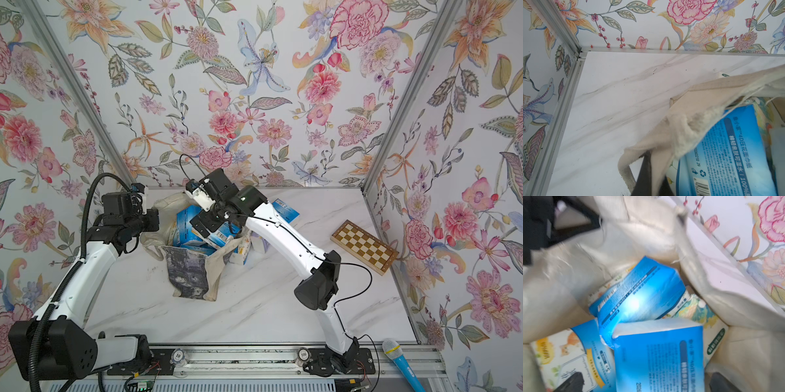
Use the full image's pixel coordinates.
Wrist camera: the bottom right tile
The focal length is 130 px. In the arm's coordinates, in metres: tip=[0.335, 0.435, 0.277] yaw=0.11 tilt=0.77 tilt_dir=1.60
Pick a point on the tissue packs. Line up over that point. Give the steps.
Tissue packs: at (657, 366)
Where the gripper would land: (644, 373)
Gap right in the picture ≈ 0.014 m
Gap up in the picture ≈ 0.007 m
Picture right, in the arm's axes = (cos(yaw), sin(yaw)) = (cos(0.11), sin(0.11)) = (0.994, 0.110)
Picture up, in the arm's axes = (-sin(yaw), cos(yaw)) = (-0.110, 0.994)
Move = gap right * picture right + gap up * picture up = 0.014 * (0.994, 0.110) + 0.007 * (-0.110, 0.994) = (0.013, 0.008) m
Goal = tip + move = (0.335, 0.435) + (0.013, 0.008) = (0.348, 0.443) m
Length of the move = sqrt(0.013^2 + 0.008^2) = 0.015 m
Lined up before the move (within 0.02 m)? 0.015 < 0.02, so yes
